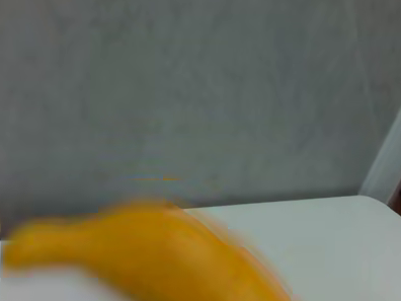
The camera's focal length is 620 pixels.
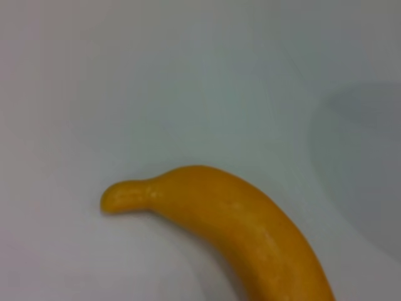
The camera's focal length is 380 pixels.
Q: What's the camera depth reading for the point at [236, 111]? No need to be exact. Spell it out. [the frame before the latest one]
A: sixty-five centimetres
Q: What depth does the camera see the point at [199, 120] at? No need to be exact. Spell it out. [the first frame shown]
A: sixty-three centimetres
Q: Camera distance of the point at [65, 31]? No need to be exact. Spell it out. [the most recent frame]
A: twenty-six centimetres
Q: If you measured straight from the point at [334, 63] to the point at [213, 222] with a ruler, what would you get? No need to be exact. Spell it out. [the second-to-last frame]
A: twenty-two centimetres
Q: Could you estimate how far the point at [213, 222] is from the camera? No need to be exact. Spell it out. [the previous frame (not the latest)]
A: sixty-seven centimetres
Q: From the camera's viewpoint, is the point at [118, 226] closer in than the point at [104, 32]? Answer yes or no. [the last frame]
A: yes
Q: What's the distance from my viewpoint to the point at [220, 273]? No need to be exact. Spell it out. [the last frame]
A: twenty centimetres
